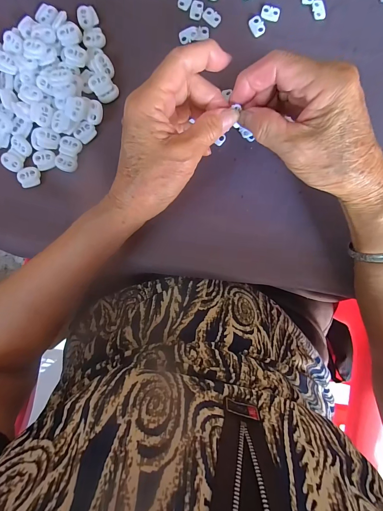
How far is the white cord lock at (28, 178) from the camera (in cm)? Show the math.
Endpoints: (16, 177), (40, 177)
Actual size ≈ 2.4 cm
Size in the image = 40 − 16 = 24 px
Focal length ≈ 270 px
Distance = focal length × actual size / size in the image = 270 × 2.4 / 24 = 27.0 cm
